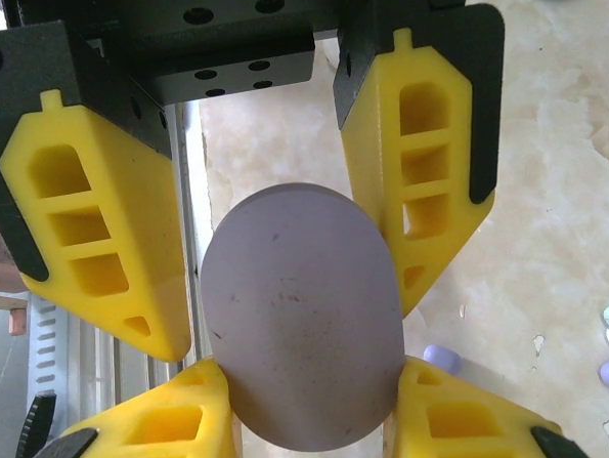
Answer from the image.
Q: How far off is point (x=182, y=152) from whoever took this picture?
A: Somewhere near 33.7 cm.
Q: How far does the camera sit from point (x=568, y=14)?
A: That's 27.8 cm.
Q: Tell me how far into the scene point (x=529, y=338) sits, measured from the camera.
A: Roughly 23.1 cm from the viewpoint.
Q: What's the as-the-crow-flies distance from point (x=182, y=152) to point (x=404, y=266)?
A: They're about 28.6 cm apart.
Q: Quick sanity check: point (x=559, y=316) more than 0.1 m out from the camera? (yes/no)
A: yes
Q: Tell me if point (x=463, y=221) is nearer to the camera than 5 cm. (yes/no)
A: no
